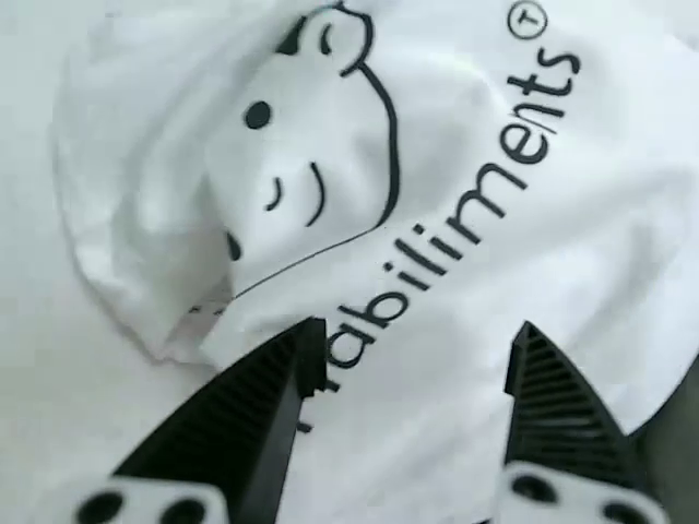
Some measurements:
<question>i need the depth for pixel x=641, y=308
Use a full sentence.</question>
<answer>The z-distance from the camera to pixel x=641, y=308 is 228 mm.</answer>
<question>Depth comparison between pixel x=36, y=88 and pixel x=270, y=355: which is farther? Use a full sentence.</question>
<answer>In this photo, of pixel x=36, y=88 and pixel x=270, y=355, the more distant one is pixel x=36, y=88.</answer>
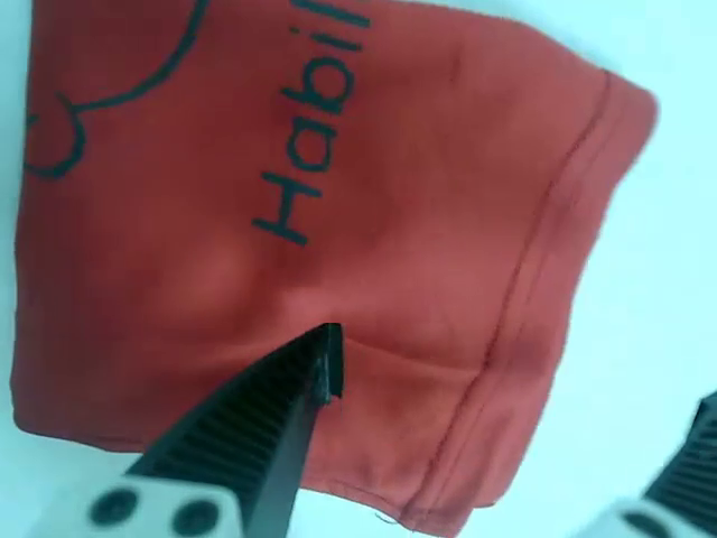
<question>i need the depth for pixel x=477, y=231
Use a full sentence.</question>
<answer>The z-distance from the camera to pixel x=477, y=231 is 150 mm.</answer>
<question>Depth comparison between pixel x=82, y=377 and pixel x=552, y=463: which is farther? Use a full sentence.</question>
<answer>In this photo, of pixel x=82, y=377 and pixel x=552, y=463, the more distant one is pixel x=552, y=463.</answer>
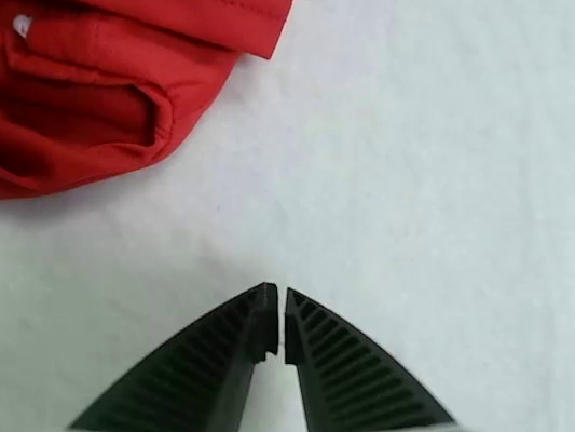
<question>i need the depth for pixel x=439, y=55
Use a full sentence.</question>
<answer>The z-distance from the camera to pixel x=439, y=55 is 170 mm.</answer>
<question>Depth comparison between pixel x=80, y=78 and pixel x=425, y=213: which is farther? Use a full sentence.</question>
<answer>In this photo, of pixel x=80, y=78 and pixel x=425, y=213, the more distant one is pixel x=425, y=213.</answer>
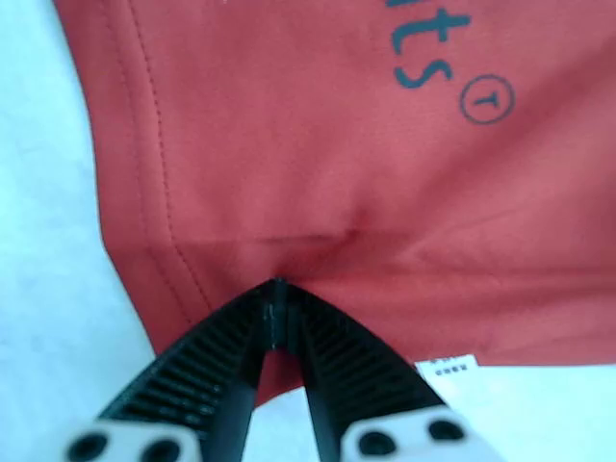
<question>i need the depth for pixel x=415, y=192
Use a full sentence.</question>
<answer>The z-distance from the camera to pixel x=415, y=192 is 120 mm.</answer>
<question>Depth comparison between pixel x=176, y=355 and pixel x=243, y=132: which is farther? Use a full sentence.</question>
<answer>In this photo, of pixel x=176, y=355 and pixel x=243, y=132, the more distant one is pixel x=243, y=132.</answer>
